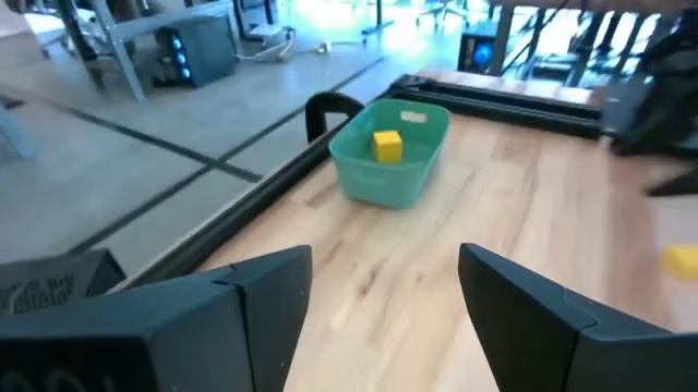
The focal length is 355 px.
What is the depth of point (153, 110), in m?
2.624
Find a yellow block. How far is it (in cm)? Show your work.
Pixel: (384, 144)
Opposite edges: (374, 147), (402, 147)
Size in the image = 402 - 374 = 28 px
Real size ≈ 3.4 cm
Distance = focal length * real size / size in the image = 355 * 3.4 / 28 = 43.1 cm
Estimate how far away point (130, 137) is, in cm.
229.8
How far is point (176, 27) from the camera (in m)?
2.690
